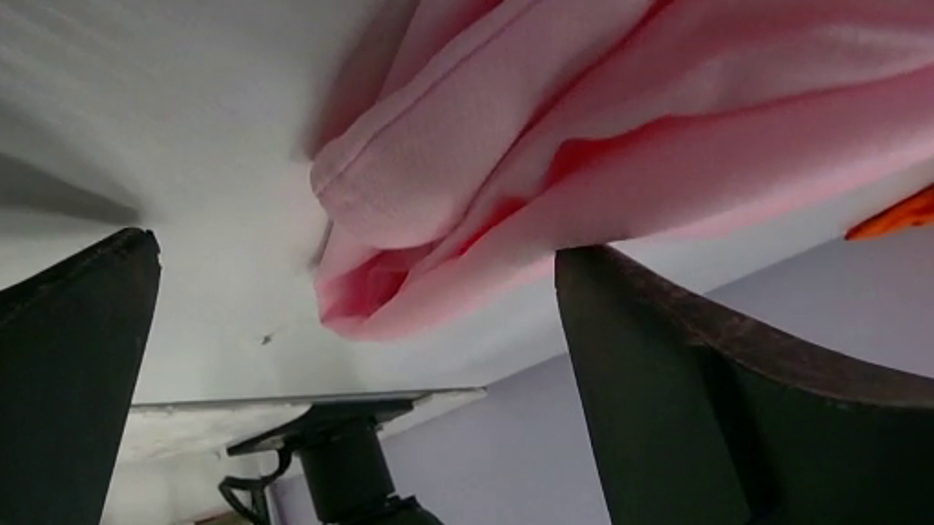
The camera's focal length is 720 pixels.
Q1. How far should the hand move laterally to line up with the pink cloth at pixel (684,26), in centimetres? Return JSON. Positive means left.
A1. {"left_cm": -5.1}

